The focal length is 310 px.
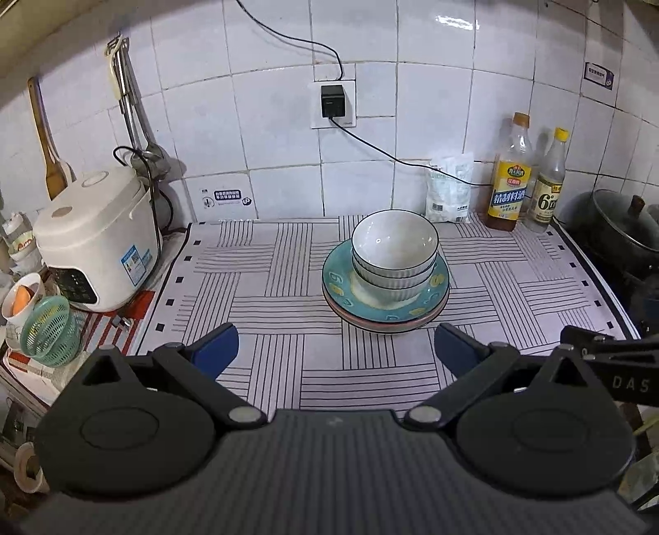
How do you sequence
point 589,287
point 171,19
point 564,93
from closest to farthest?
point 171,19 < point 564,93 < point 589,287

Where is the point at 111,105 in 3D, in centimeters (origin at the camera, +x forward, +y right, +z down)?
(45.7, -45.3, -31.6)

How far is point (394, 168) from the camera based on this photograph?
61.9cm

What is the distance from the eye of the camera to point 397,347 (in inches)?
18.41

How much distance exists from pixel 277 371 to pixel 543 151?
2.348 ft

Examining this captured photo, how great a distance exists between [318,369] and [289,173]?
0.386 meters

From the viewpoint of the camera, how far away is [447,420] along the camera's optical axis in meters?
0.059

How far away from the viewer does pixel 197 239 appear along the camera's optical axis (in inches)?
25.77

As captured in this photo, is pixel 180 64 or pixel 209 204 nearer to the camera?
pixel 180 64

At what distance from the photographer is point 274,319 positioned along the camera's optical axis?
515mm

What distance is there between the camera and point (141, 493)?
35 millimetres

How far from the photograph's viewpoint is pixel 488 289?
53.7 cm

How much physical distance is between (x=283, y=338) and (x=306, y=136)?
14.46 inches

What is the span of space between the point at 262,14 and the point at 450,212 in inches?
20.86

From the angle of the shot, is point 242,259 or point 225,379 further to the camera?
point 242,259

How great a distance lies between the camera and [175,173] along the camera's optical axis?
1.957ft

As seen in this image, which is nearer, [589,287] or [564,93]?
[564,93]

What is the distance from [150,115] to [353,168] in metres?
0.431

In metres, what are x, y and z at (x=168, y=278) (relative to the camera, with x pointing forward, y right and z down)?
(0.581, -0.340, 0.034)

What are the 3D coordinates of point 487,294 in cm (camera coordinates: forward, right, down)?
(53.0, 28.1, 6.0)

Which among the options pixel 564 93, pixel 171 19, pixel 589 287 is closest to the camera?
pixel 171 19

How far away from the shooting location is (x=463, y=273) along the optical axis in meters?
0.566

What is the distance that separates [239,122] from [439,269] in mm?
452
